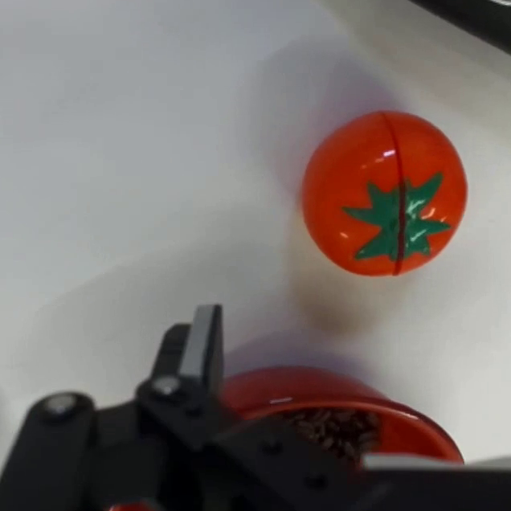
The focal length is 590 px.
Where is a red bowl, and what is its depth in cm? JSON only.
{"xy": [267, 390], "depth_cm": 23.6}
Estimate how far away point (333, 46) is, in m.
0.21
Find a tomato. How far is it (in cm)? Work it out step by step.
Pixel: (386, 177)
Edges: (309, 231), (458, 157)
Span in pixels = sqrt((458 - 309)^2 + (231 - 157)^2) = 166 px
Physical span ≈ 5.7 cm
Depth = focal length * physical span / span in pixels = 590 * 5.7 / 166 = 20.3 cm
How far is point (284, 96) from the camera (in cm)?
21.6
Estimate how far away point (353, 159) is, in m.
0.19
